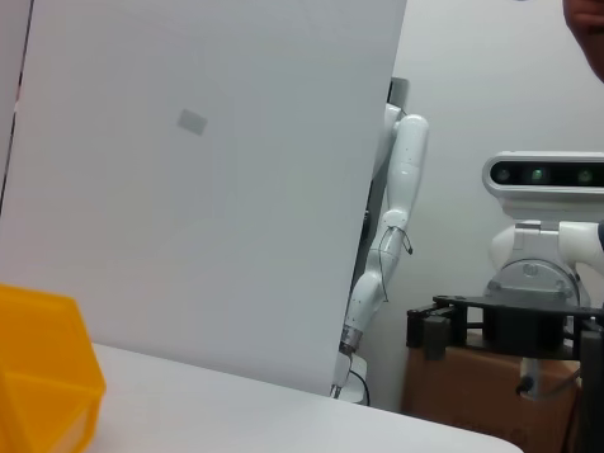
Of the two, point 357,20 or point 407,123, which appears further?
point 407,123

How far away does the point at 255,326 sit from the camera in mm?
847

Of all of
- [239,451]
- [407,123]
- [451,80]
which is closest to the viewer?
[239,451]

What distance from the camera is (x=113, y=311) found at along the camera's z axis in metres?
0.86

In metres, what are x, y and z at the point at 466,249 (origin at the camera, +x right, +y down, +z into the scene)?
(0.600, 0.083, 2.880)

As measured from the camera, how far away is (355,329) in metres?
2.30

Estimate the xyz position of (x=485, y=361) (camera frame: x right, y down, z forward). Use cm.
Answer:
(58.2, 42.8, 252.8)

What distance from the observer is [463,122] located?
110.84 inches

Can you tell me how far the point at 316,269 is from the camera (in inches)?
32.94

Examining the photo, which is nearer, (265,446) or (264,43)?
(265,446)

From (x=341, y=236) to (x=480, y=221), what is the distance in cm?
212.4

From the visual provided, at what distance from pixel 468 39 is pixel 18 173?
221.2 cm

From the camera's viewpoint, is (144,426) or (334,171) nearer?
(144,426)

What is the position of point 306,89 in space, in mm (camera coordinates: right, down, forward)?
(5, -145, 815)

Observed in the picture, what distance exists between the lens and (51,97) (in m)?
0.83

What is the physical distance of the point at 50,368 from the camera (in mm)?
545

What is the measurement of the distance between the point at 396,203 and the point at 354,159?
152.6cm

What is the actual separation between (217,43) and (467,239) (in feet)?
7.18

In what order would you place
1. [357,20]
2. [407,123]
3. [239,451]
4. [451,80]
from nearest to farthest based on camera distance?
[239,451], [357,20], [407,123], [451,80]

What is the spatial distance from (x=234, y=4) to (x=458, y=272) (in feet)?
7.27

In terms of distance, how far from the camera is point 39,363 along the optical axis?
0.54 meters

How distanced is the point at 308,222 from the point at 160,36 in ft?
0.84

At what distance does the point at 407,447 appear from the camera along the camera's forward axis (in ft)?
2.38
